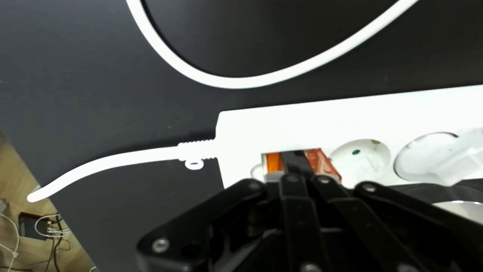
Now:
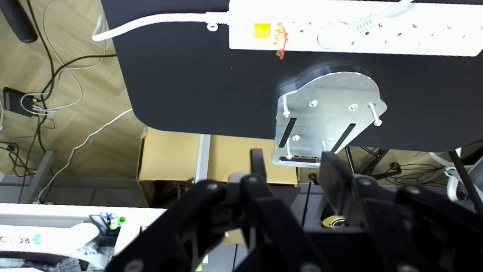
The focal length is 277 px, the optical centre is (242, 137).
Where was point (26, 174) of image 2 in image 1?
out of view
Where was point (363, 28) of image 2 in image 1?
out of view
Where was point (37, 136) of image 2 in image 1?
[53, 259]
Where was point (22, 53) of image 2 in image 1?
hidden
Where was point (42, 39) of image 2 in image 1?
hidden
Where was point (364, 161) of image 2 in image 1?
hidden
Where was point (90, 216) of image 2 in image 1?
out of view
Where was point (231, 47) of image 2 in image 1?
hidden
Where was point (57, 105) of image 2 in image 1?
hidden
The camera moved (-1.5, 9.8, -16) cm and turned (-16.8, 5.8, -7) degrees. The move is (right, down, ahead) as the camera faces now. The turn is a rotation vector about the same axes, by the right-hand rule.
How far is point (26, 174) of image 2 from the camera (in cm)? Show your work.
Same point in image 1: out of view, so can't triangulate
Depth ≈ 217.2 cm
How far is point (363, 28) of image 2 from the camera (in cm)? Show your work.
Same point in image 1: out of view, so can't triangulate
Depth ≈ 33.3 cm
